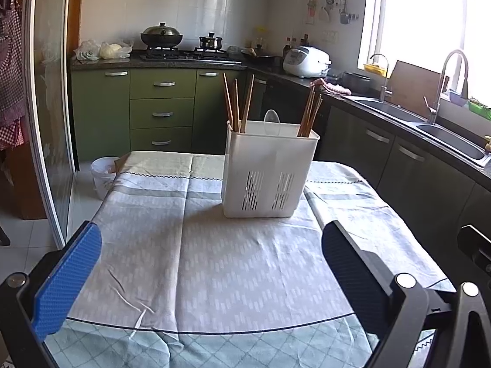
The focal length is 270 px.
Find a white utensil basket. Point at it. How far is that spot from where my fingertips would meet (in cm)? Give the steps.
Where the fingertips would meet: at (210, 219), depth ≈ 13.1 cm
White utensil basket: at (267, 162), depth ≈ 40.3 cm
Forward = object depth - fingertip depth = 40.3 - 13.1 = 27.2 cm
Right of the fingertips ≈ 8.7 cm
Down from the fingertips ≈ -1.6 cm
Distance = sqrt(forward^2 + right^2 + down^2) = sqrt(27.2^2 + 8.7^2 + (-1.6)^2) = 28.6 cm
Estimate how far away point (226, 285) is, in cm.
31.7
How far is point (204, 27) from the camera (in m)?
2.224
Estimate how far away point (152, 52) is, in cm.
193.0
